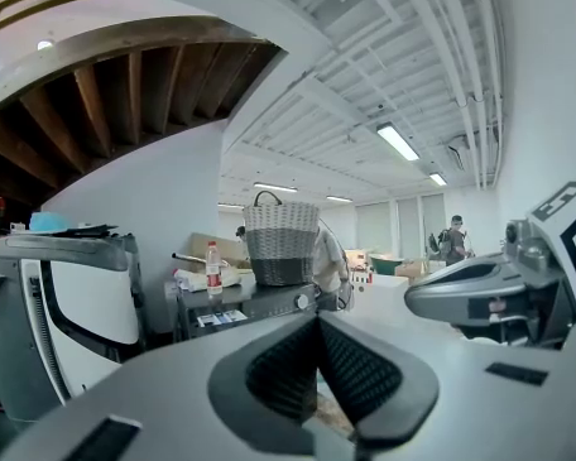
checking depth order, pixel x=421, y=153 or the wicker basket nearer the camera?
=> The wicker basket
Please determine whether pixel x=294, y=65 is closer to the camera than pixel x=163, y=149. (yes/no)
=> Yes
Where in the image can you see any machine?
=> x=249, y=303
